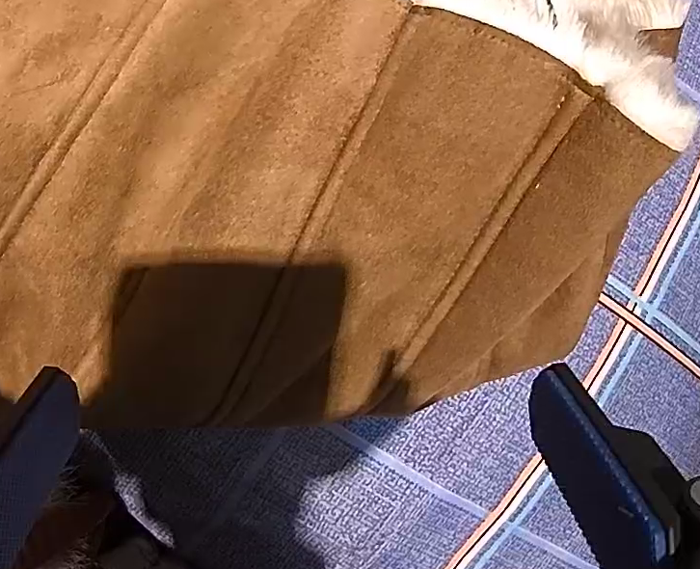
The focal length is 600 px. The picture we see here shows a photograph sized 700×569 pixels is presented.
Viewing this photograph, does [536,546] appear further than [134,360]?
Yes

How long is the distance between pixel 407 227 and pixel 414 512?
0.652ft

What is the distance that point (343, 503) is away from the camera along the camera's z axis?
341 millimetres

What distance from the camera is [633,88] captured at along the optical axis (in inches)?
6.72

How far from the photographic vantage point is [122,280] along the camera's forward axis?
0.218m

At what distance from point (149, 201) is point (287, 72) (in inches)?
2.83

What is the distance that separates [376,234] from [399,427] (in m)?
0.153

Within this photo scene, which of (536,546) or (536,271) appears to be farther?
(536,546)

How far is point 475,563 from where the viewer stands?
0.344m

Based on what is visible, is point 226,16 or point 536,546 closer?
point 226,16

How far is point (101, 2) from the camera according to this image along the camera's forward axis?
0.641 ft

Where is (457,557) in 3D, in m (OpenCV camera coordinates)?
(0.070, 0.174, 0.344)

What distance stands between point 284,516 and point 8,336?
206 millimetres

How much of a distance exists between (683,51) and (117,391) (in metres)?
0.430

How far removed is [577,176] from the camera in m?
0.198

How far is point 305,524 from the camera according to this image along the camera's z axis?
34.1cm

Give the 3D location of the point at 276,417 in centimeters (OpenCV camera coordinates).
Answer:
(-3.6, 6.6, 28.8)

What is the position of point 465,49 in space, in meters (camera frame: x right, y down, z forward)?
(0.042, -0.081, 0.193)

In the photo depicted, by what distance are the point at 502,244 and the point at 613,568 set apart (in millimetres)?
163

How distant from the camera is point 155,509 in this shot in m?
0.337

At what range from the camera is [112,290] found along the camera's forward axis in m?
0.218
